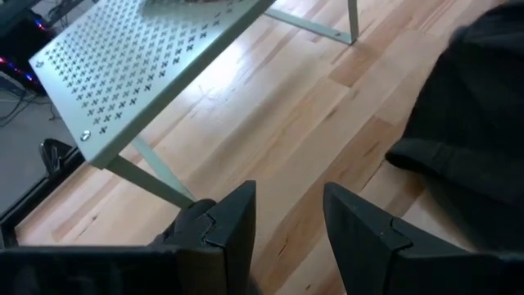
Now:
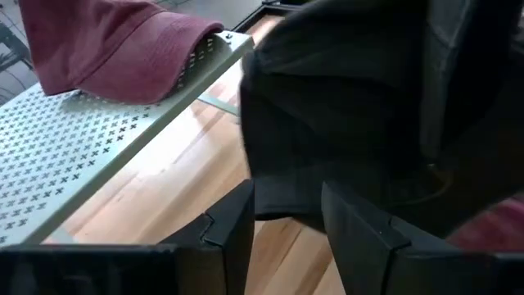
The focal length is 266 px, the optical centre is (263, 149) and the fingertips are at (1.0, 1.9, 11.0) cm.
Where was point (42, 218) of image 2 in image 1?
[116, 130]
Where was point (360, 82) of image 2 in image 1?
out of view
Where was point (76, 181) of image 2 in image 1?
[148, 93]
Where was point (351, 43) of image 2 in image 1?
out of view
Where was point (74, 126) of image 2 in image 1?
[145, 33]
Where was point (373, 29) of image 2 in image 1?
out of view
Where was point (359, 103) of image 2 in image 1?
out of view
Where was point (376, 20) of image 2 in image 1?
out of view
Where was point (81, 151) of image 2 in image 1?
[150, 62]
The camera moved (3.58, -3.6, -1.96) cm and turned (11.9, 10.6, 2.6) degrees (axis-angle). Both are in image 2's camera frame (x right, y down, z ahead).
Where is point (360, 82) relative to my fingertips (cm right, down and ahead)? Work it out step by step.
Same point in image 1: out of view, so can't triangulate
Depth ≈ 13.8 cm
Right of the camera = (x - centre x) · depth / focal length = (360 - 263) · 13.8 / 266 = 5.0 cm
Down from the camera = (y - centre y) · depth / focal length = (82 - 149) · 13.8 / 266 = -3.5 cm
From the fingertips = (right, down, depth) - fingertips = (5.0, -3.5, 13.8) - (1.0, 1.9, 11.0) = (4.0, -5.4, 2.8) cm
Is that point where the fingertips would close? no
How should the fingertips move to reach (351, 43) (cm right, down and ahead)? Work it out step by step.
Same point in image 1: out of view, so can't triangulate
Depth ≈ 13.4 cm
Right of the camera = (x - centre x) · depth / focal length = (351 - 263) · 13.4 / 266 = 4.4 cm
Down from the camera = (y - centre y) · depth / focal length = (43 - 149) · 13.4 / 266 = -5.3 cm
From the fingertips = (right, down, depth) - fingertips = (4.4, -5.3, 13.4) - (1.0, 1.9, 11.0) = (3.4, -7.2, 2.4) cm
Is that point where the fingertips would close? no
